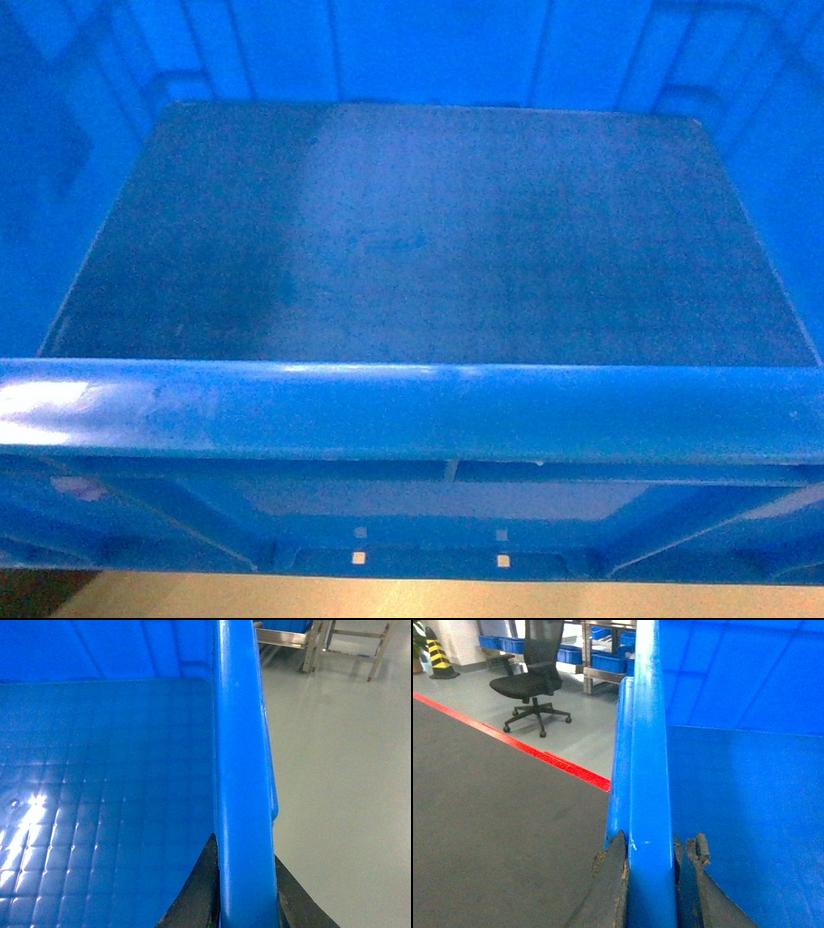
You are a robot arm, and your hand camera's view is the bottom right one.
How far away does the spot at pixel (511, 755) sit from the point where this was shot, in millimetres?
642 mm.
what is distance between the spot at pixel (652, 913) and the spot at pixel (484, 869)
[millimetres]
389 mm.
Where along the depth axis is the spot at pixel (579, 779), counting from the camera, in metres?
0.568 m.
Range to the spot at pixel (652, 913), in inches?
2.8 in.
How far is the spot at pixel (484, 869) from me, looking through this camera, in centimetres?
38.2 cm.
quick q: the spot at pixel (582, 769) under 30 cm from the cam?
No.
